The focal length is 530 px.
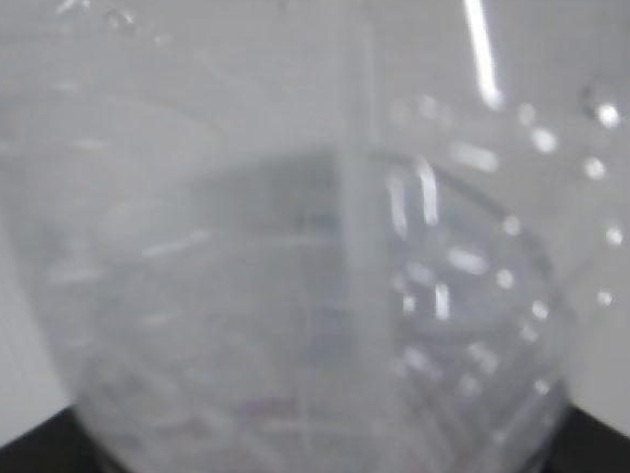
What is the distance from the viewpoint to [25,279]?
0.346 m

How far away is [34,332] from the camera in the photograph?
363 mm

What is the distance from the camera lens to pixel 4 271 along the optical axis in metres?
0.337

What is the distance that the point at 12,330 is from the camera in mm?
339

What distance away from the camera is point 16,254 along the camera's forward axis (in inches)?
13.47

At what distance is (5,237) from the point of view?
1.110 ft

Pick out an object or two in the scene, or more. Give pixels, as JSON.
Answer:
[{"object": "clear bottle", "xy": [295, 307]}]
